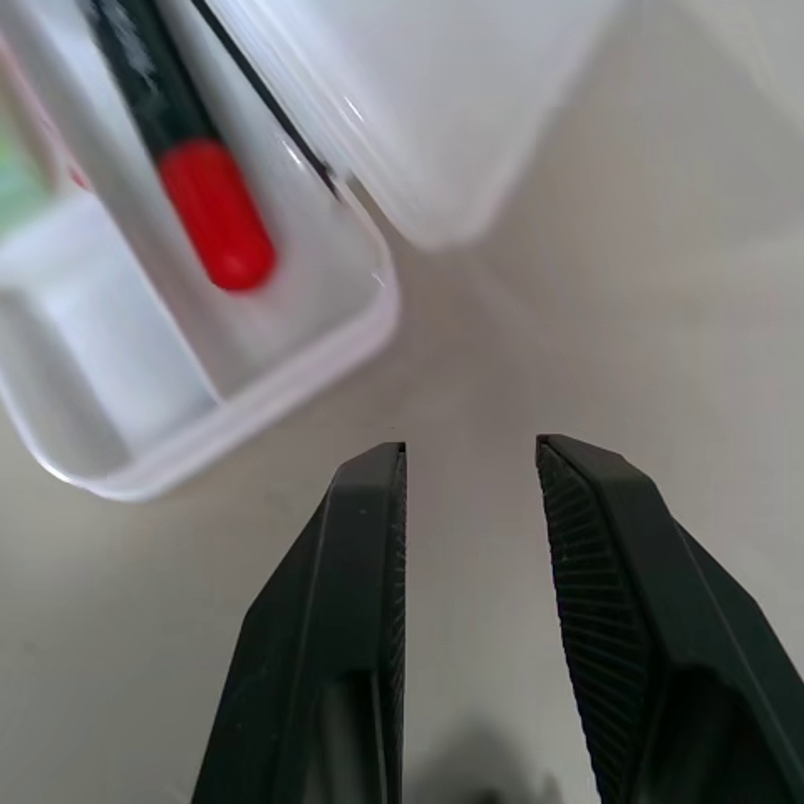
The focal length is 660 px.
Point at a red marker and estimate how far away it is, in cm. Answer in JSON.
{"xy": [200, 171], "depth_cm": 15.6}
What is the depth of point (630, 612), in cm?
6.2
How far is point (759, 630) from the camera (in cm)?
6.2
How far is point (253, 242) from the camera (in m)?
0.156
